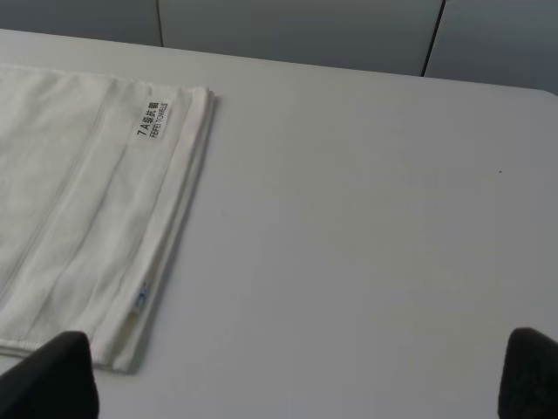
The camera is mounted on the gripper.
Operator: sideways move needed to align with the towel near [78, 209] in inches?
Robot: left by 7.2
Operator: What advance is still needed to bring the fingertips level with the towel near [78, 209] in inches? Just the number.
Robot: 13.5
